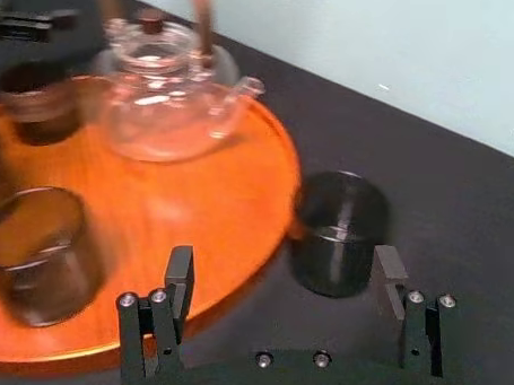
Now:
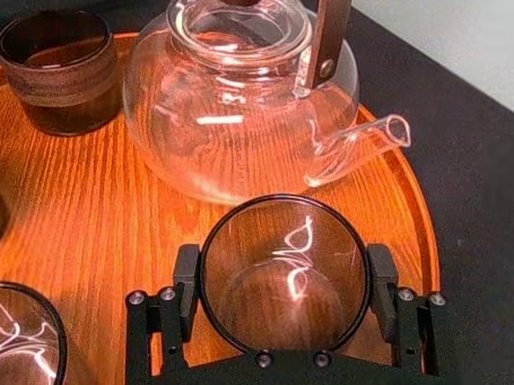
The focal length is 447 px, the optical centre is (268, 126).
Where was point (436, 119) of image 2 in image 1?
[301, 101]
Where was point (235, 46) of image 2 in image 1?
[155, 57]
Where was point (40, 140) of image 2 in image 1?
[26, 150]
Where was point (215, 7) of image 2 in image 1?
[139, 39]
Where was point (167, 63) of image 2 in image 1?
[114, 76]
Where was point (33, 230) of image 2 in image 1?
hidden
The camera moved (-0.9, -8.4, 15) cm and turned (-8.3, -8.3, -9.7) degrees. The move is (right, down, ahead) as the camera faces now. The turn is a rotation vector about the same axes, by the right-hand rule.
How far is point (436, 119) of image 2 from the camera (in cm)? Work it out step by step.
Match in image 1: (301, 101)
Lens distortion: small
Without the rotation = (301, 101) rotated by (8.3, 8.3, 9.7) degrees = (378, 46)
Disparity in y = 46 - 119 = -73 px
Pixels from centre = 46 - 126 = -80 px
Depth = (focal length * move down - pixels from centre * move ahead) / disparity = (447 * (-8.4) - (-80) * 15) / (-73) = (-3754.8 - (-1200)) / (-73) = -2554.8 / (-73) = 35.0 cm
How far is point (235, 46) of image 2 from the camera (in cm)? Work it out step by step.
Match in image 1: (155, 57)
Lens distortion: small
Without the rotation = (155, 57) rotated by (8.3, 8.3, 9.7) degrees = (238, -22)
Disparity in y = -22 - 46 = -68 px
Pixels from centre = -22 - 126 = -148 px
Depth = (focal length * move down - pixels from centre * move ahead) / disparity = (447 * (-8.4) - (-148) * 15) / (-68) = (-3754.8 - (-2220)) / (-68) = -1534.8 / (-68) = 22.6 cm
